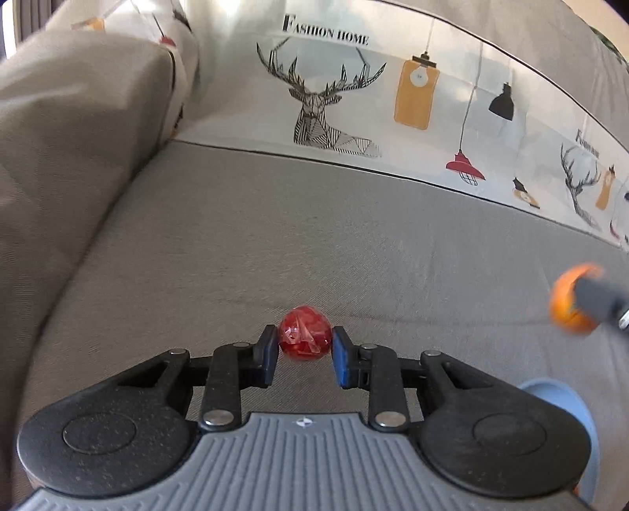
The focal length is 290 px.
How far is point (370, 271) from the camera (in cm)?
25.7
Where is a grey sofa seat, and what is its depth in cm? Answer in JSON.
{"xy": [275, 236], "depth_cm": 26.2}
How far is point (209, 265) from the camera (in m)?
0.230
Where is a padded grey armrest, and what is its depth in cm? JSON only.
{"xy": [70, 137], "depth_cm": 13.8}
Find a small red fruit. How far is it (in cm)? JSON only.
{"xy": [304, 333], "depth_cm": 14.1}
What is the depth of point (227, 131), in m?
0.356
